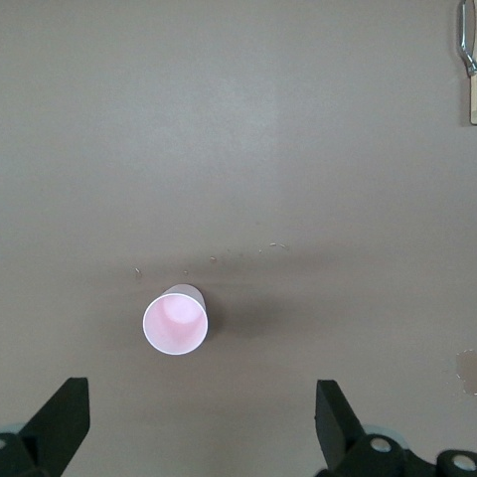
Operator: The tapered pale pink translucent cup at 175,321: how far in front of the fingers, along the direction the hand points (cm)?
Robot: 36.0 centimeters more.
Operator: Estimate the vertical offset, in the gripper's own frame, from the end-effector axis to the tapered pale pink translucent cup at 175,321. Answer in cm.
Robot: You'd move 7.8 centimeters down.
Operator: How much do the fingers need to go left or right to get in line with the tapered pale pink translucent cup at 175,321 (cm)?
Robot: 6.4 centimeters to the left or so.
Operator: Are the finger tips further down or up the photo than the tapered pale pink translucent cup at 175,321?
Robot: The finger tips are further down in the photo.
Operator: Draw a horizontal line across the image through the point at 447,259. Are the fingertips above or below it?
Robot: In the image, the fingertips are below the point at 447,259.
